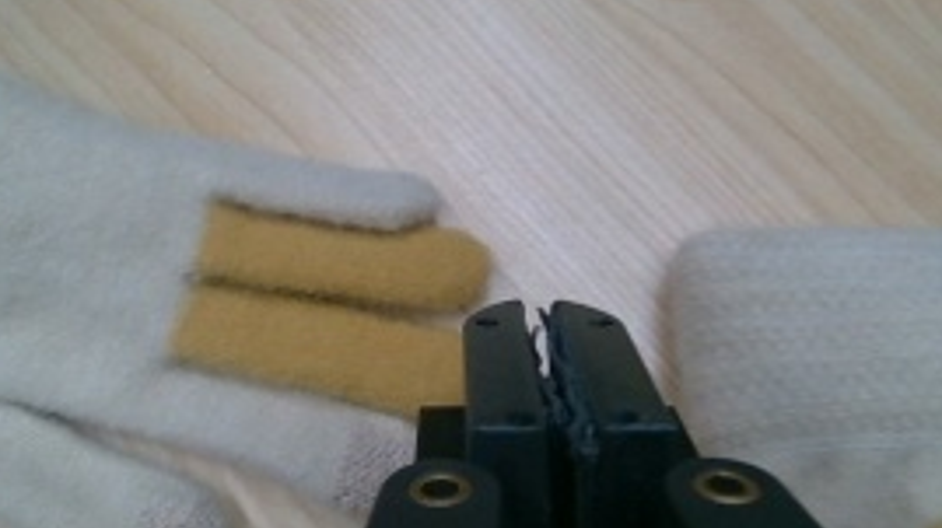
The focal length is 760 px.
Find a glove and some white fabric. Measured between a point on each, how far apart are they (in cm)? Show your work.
Glove: pixel (5, 302), depth ≈ 16.2 cm
White fabric: pixel (856, 386), depth ≈ 15.3 cm
Difference in the image plane ≈ 17.8 cm
Depth difference = 16.2 - 15.3 = 0.9 cm
Straight-line distance = √(difference in the image plane² + depth difference²) = √(17.8² + 0.9²) = 17.8 cm
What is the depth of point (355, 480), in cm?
15.0
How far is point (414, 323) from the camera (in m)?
0.172
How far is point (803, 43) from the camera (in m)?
0.210
